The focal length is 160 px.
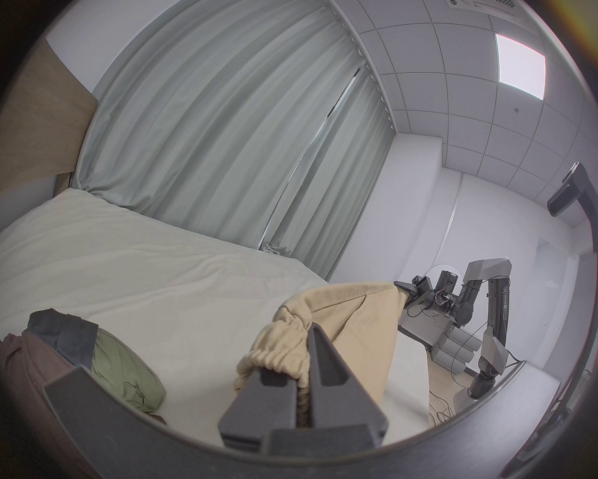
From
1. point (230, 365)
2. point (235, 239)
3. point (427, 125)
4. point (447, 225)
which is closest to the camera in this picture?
point (230, 365)

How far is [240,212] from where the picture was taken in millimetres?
1184

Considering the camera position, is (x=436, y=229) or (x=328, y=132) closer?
(x=328, y=132)

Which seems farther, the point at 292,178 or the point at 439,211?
the point at 439,211

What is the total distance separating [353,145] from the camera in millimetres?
1627

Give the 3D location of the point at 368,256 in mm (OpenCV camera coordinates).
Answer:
(973, 232, 2149)

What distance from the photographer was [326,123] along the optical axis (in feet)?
4.37

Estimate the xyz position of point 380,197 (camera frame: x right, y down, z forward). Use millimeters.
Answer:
(1204, -623, 2188)

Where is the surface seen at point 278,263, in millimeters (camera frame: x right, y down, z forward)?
(-161, 193, 1281)

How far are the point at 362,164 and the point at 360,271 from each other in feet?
4.69

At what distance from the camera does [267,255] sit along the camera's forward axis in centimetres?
137.1

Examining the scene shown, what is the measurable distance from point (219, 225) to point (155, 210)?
448 millimetres

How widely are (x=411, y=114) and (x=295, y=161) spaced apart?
6.870 ft

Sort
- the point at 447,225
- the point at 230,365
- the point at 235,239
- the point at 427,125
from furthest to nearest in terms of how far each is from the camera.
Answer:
the point at 447,225
the point at 427,125
the point at 235,239
the point at 230,365

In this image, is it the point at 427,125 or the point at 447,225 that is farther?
the point at 447,225

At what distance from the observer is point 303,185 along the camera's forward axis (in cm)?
145.3

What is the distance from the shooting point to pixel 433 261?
6.705 feet

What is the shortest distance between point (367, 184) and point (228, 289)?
85.60 inches

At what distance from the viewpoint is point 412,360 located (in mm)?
610

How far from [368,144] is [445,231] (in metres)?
1.82

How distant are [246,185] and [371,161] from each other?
174.3 cm

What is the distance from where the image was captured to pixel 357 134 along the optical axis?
62.78 inches

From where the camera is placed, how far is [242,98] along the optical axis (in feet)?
2.67
